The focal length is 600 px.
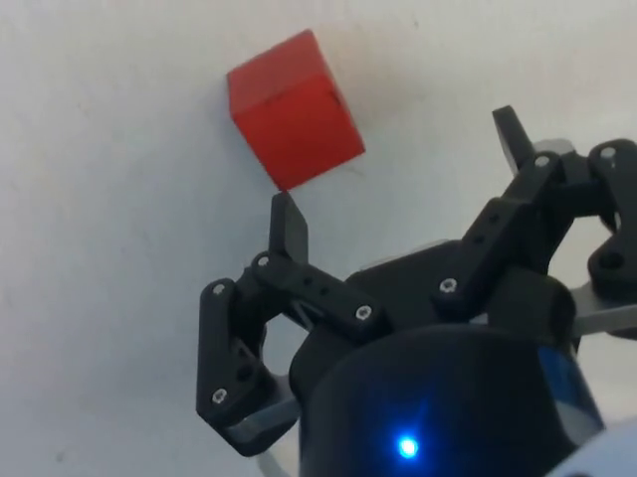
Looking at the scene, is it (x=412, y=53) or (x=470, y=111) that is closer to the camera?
(x=412, y=53)

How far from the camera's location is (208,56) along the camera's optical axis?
30.7 centimetres

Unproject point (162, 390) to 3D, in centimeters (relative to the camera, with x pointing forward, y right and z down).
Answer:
(46.4, -12.0, 10.8)

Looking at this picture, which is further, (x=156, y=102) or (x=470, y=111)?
(x=470, y=111)

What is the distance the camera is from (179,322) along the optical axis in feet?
1.38

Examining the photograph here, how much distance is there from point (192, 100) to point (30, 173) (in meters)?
0.10

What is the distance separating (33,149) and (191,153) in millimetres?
82

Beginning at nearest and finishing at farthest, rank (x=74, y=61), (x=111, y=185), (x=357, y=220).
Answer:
1. (x=74, y=61)
2. (x=111, y=185)
3. (x=357, y=220)

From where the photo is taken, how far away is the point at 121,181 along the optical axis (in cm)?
34.4

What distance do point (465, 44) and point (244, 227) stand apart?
166mm

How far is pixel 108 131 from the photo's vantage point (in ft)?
1.06

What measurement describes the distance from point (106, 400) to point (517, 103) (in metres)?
0.36

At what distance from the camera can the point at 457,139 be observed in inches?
14.24

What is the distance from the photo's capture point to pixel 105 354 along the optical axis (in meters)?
0.43

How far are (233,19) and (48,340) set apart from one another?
9.94 inches

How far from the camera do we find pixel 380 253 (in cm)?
41.0

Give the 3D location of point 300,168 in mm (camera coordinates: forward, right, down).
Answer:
(298, -10, -40)

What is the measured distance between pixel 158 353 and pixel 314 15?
26.0 centimetres

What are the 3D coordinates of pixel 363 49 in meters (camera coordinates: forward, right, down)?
(0.317, 0.023, -0.104)

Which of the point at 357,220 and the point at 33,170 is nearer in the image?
the point at 33,170

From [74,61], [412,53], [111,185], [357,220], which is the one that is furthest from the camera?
[357,220]

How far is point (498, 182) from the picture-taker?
1.270 feet

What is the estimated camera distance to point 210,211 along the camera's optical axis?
0.37 metres
